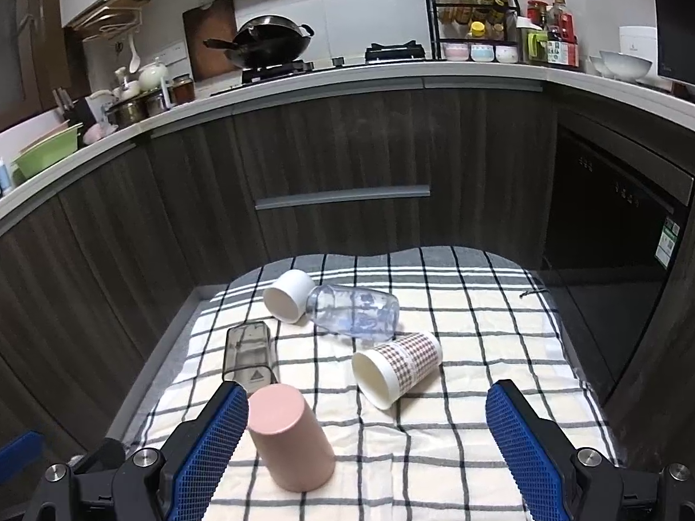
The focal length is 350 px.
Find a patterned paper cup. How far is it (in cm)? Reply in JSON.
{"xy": [388, 371], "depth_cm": 37.3}
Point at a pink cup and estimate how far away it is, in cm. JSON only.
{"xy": [292, 446], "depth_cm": 28.5}
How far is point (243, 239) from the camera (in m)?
1.253
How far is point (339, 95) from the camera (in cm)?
92.1
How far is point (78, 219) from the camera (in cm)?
75.9
